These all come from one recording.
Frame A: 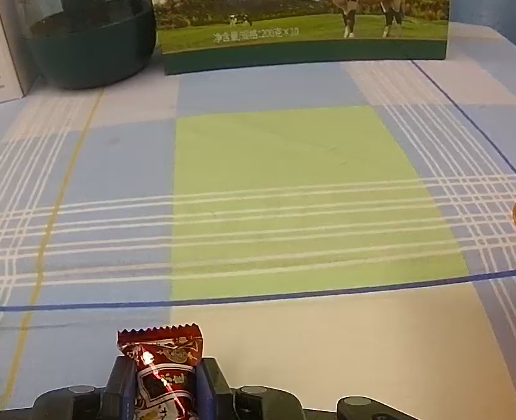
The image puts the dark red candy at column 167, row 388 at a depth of thirteen centimetres.
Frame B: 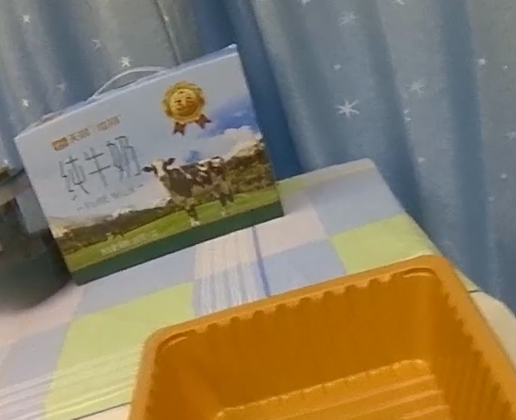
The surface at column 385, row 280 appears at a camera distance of thirty-seven centimetres.
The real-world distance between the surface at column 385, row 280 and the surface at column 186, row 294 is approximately twenty-six centimetres.
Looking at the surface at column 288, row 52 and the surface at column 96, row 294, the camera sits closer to the surface at column 96, row 294.
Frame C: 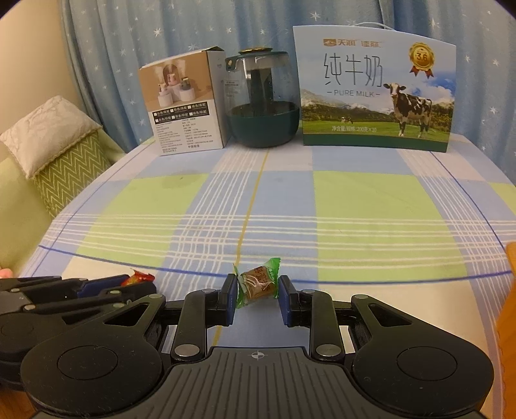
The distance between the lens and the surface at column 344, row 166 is thirty-one centimetres.
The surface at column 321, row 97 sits thirty-two centimetres from the camera.
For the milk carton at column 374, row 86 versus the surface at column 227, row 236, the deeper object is the milk carton at column 374, row 86.
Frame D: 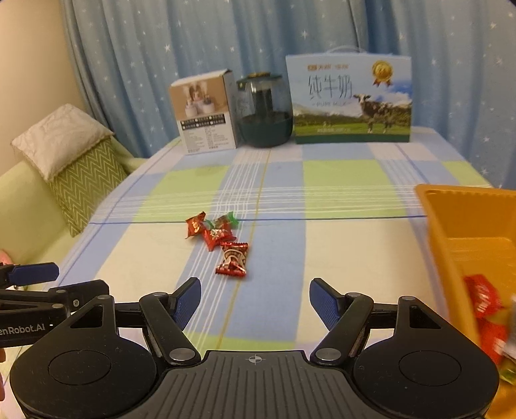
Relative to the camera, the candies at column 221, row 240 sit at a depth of thirty-two centimetres.
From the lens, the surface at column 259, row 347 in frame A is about nineteen centimetres away.
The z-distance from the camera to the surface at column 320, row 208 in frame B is sixty-seven centimetres.
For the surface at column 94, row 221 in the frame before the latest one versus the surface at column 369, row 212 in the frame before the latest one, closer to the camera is the surface at column 369, row 212 in the frame before the latest one.
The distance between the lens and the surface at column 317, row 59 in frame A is forty-two centimetres.
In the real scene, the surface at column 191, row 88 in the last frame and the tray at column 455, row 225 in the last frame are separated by fifty-six centimetres, point to point.
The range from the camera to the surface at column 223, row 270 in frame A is twenty-three centimetres.
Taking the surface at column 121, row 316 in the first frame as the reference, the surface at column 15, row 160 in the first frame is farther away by eleven centimetres.
